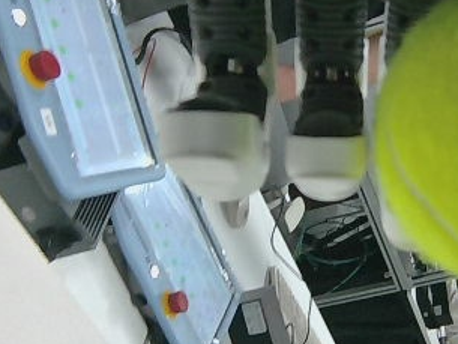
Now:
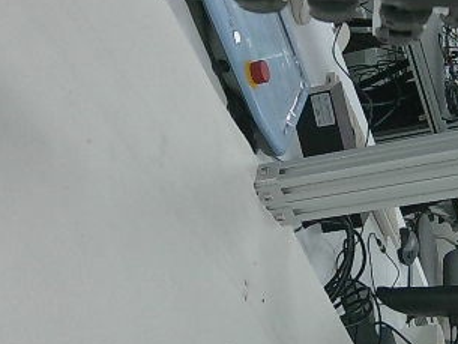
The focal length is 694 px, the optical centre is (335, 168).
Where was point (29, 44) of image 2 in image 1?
out of view
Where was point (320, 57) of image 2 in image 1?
[258, 254]
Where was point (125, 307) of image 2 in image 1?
out of view
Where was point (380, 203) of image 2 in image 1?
out of view
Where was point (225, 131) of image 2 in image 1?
out of view
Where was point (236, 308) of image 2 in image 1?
out of view
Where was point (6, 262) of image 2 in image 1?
out of view
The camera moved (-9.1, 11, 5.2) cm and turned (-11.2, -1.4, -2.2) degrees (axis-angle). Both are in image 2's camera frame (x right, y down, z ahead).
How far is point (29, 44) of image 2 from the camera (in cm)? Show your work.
Same point in image 1: out of view, so can't triangulate
Depth by eye ≈ 42.2 cm
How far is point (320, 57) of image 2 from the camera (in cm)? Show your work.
Same point in image 1: (258, 254)
Lens distortion: small
With the camera's turn undone = (258, 254) rotated by (11.2, 1.4, 2.2) degrees = (275, 115)
Shift in y = 115 − 57 = 58 px
Pixels from centre = 115 − 168 = -53 px
Depth = (focal length × move down − pixels from centre × move ahead) ÷ shift = (694 × 11 − (-53) × 5.2) ÷ 58 = (7634 − (-275.6)) ÷ 58 = 7909.6 ÷ 58 = 136.4 cm
